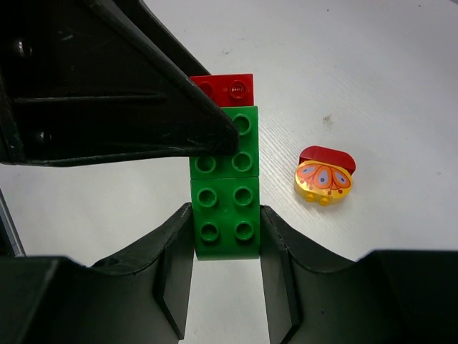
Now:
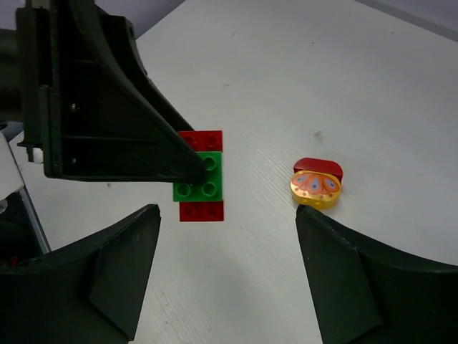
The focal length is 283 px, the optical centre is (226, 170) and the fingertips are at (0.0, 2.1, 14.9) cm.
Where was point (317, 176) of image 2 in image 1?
[326, 168]
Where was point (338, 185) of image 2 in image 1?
[349, 180]
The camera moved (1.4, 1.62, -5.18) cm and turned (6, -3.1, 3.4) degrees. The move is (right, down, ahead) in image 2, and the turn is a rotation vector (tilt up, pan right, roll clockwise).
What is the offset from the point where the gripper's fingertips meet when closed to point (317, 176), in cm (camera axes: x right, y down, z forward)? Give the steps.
In image 1: (326, 168)
Lens distortion: small
With the camera's turn undone = (326, 168) rotated by (-6, 3.1, -3.4) degrees = (345, 191)
Parallax in x = 345 − 317 = 28 px
Pixels from centre = 345 − 226 = 119 px
Depth = (focal length × move right − pixels from centre × move ahead) ÷ parallax = (283 × 1.4 − 119 × (-5.18)) ÷ 28 = (396.2 − (-616.42)) ÷ 28 = 1012.62 ÷ 28 = 36.2 cm
Right of the camera = (x − centre x) × depth ÷ focal length = (317 − 226) × 36.2 ÷ 283 = 11.6 cm
Down from the camera = (y − centre y) × depth ÷ focal length = (176 − 170) × 36.2 ÷ 283 = 0.8 cm
From the fingertips = (right, down, depth) − fingertips = (11.6, 0.8, 36.2) − (0.0, 2.1, 14.9) = (11.6, -1.3, 21.3) cm
Between the fingers? no
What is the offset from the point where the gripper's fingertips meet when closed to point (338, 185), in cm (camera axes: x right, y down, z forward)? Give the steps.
In image 1: (349, 180)
Lens distortion: small
With the camera's turn undone = (349, 180) rotated by (-6, 3.1, -3.4) degrees = (370, 202)
Parallax in x = 370 − 338 = 32 px
Pixels from centre = 370 − 226 = 144 px
Depth = (focal length × move right − pixels from centre × move ahead) ÷ parallax = (283 × 1.4 − 144 × (-5.18)) ÷ 32 = (396.2 − (-745.92)) ÷ 32 = 1142.12 ÷ 32 = 35.7 cm
Right of the camera = (x − centre x) × depth ÷ focal length = (338 − 226) × 35.7 ÷ 283 = 14.1 cm
Down from the camera = (y − centre y) × depth ÷ focal length = (185 − 170) × 35.7 ÷ 283 = 1.9 cm
From the fingertips = (right, down, depth) − fingertips = (14.1, 1.9, 35.7) − (0.0, 2.1, 14.9) = (14.1, -0.2, 20.8) cm
Between the fingers? no
